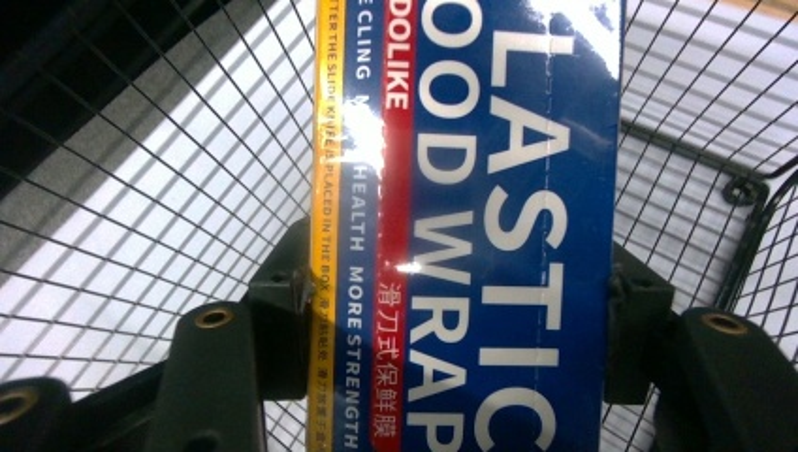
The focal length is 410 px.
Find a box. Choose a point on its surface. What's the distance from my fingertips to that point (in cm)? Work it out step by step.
Where the fingertips would meet: pixel (430, 249), depth ~ 11.2 cm
Box: pixel (463, 164), depth ~ 6.2 cm
Forward = object depth - fingertip depth = 6.2 - 11.2 = -5.0 cm
Right of the fingertips ~ 0.1 cm
Down from the fingertips ~ -1.6 cm
Total distance = sqrt(forward**2 + right**2 + down**2) = sqrt((-5.0)**2 + 0.1**2 + (-1.6)**2) = 5.3 cm
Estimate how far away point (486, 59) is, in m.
0.061
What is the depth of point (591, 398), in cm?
6.5
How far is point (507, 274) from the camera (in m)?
0.064
